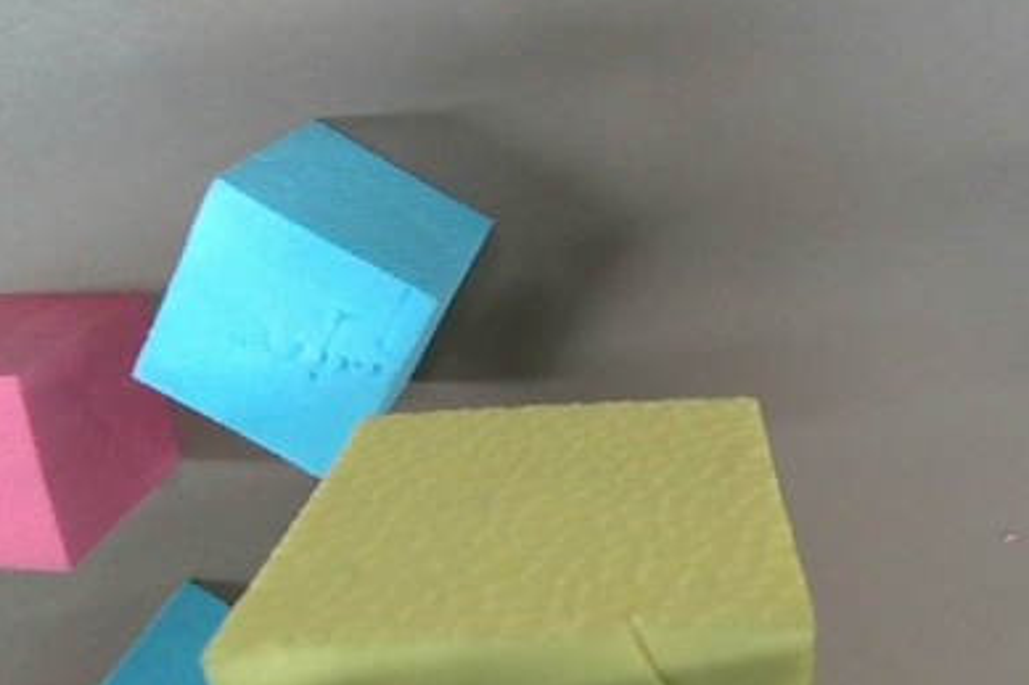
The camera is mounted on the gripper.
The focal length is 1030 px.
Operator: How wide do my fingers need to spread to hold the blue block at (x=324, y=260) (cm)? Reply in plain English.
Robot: About 6cm.
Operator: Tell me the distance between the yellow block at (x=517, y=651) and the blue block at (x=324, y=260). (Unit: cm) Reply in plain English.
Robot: The distance is about 16cm.
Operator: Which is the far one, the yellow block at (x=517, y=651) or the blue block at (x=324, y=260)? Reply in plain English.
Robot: That's the blue block.
